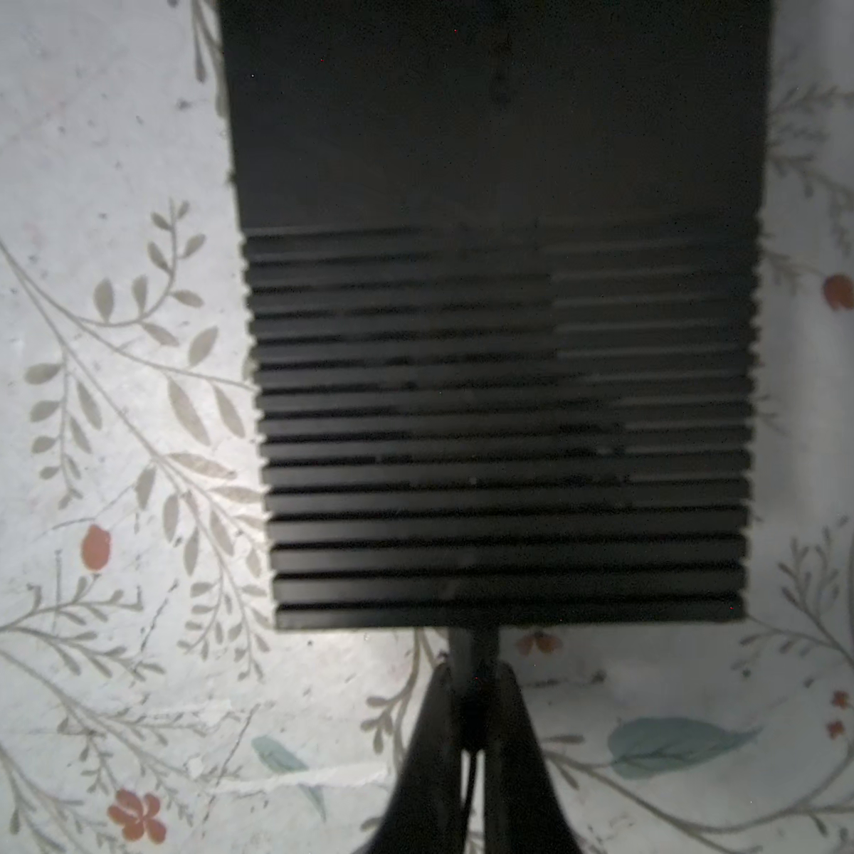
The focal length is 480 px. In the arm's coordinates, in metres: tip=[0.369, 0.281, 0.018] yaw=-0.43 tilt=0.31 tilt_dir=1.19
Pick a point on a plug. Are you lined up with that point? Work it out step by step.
Plug: at (476, 645)
Going straight down, the gripper lands at: (470, 664)
Offset right in the image ~ 0.001 m
Offset up in the image ~ 0.016 m
Image right, in the arm's axes = (cos(yaw), sin(yaw)) = (cos(-0.43), sin(-0.43)) = (0.909, -0.417)
Image up, in the arm's axes = (-sin(yaw), cos(yaw)) = (0.417, 0.909)
Move = offset right * image right + offset up * image up = 0.001 * (0.909, -0.417) + 0.016 * (0.417, 0.909) = (0.008, 0.014) m
Target = tip + move = (0.369, 0.281) + (0.008, 0.014) = (0.377, 0.295) m
Length of the move = sqrt(0.008**2 + 0.014**2) = 0.016 m
Lined up (within 0.02 m)? 0.016 < 0.02, so yes
